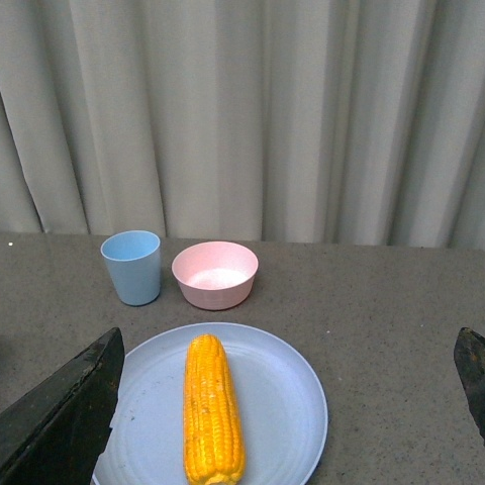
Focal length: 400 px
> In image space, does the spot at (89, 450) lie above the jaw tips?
nope
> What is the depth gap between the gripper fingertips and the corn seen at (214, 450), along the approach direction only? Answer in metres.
approximately 0.120 metres
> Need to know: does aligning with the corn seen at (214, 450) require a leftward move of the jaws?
yep
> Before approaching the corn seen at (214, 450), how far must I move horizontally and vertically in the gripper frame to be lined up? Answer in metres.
left 0.035 metres / down 0.231 metres
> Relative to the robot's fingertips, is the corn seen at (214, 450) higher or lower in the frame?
lower
